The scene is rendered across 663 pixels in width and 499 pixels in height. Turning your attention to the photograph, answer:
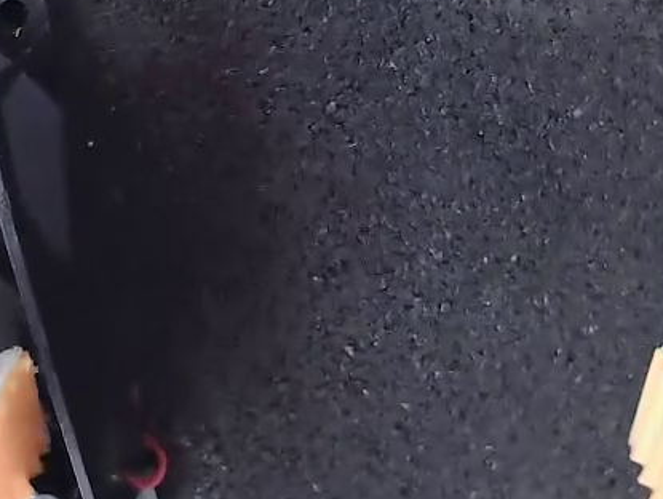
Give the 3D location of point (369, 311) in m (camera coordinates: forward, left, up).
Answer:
(0.127, -0.005, -0.009)

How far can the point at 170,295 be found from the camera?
124mm

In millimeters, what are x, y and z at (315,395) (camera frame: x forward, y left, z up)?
(133, 2, -22)

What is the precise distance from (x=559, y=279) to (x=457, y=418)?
2.8 cm

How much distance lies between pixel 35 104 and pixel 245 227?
0.112 feet

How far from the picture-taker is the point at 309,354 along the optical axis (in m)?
0.13

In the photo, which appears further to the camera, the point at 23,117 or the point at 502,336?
the point at 502,336

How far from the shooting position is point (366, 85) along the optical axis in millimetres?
112

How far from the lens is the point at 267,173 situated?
0.12m

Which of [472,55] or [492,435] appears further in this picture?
[492,435]

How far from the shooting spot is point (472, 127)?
4.55 inches

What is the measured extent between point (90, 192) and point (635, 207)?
77 mm

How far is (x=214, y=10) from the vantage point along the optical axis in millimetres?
107

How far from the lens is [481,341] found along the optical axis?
0.427ft

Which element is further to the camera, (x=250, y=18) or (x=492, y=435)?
(x=492, y=435)

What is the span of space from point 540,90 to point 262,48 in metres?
0.04

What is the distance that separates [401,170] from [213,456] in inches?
2.19

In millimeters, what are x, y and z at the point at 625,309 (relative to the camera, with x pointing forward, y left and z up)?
(129, -45, -9)

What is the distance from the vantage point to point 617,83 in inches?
4.48

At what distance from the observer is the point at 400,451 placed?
0.454 ft

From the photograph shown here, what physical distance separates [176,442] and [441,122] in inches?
2.54
